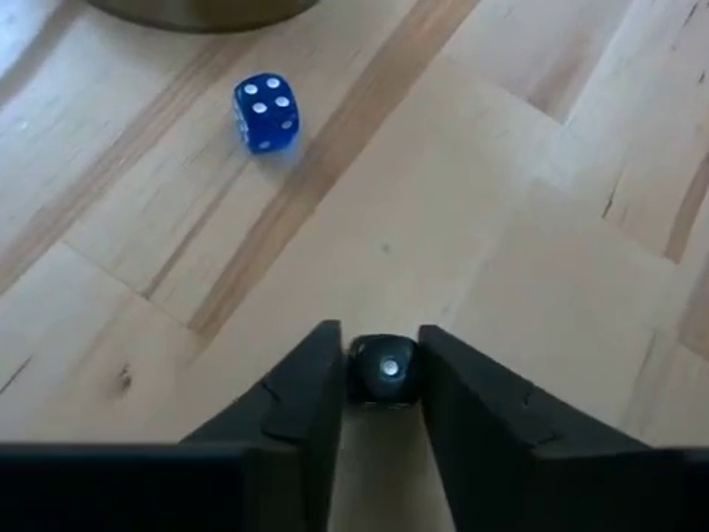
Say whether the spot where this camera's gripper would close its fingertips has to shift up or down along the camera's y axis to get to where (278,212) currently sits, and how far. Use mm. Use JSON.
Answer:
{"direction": "up", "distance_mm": 32}

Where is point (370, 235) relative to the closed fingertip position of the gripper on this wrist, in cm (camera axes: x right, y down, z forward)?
(-0.2, -2.7, 0.0)

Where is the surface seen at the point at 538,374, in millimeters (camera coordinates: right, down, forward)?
(40, 24, 106)

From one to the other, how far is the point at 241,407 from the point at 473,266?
0.213ft

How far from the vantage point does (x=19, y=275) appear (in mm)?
93

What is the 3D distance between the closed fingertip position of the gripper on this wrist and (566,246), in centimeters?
5.3

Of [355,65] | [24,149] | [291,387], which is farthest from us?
[355,65]

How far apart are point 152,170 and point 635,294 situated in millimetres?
117

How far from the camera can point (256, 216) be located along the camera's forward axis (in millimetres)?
107

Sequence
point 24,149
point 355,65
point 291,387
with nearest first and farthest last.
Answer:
point 291,387 → point 24,149 → point 355,65

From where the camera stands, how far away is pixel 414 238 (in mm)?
112

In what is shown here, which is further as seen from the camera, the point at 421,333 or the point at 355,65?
the point at 355,65

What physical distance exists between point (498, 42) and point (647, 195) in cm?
5.9

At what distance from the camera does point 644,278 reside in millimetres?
119

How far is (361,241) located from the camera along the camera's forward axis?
0.109 meters

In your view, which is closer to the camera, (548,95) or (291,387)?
(291,387)

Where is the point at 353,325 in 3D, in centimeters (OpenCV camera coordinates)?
(0.0, 1.3, 10.2)

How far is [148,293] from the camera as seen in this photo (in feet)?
0.317

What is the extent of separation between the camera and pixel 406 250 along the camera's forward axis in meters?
0.110

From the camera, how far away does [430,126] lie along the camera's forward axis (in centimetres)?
12.3

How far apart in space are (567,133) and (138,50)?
0.370 ft

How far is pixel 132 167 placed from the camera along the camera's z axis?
0.345ft

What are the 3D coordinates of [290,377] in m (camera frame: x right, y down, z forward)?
(-0.011, 0.018, 0.078)

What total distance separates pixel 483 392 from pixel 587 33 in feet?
0.407

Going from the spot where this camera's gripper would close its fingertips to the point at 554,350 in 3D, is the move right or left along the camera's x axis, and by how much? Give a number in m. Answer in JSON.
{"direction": "right", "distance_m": 0.039}

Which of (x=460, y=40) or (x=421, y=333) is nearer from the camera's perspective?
(x=421, y=333)
